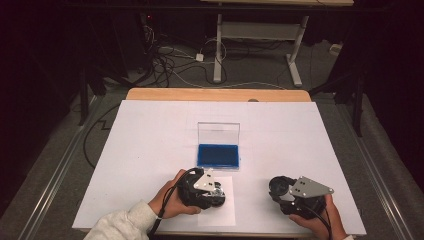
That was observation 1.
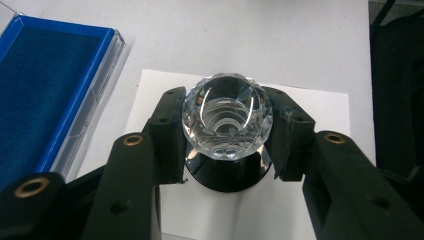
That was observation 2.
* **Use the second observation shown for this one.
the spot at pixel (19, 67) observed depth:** 15.4 cm
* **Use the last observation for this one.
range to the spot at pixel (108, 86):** 16.2 cm
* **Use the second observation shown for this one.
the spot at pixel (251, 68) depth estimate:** 15.9 cm
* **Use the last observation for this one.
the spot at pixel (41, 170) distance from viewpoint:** 12.5 cm
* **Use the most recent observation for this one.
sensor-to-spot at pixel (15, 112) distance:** 14.2 cm
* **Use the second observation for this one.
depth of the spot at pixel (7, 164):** 13.0 cm
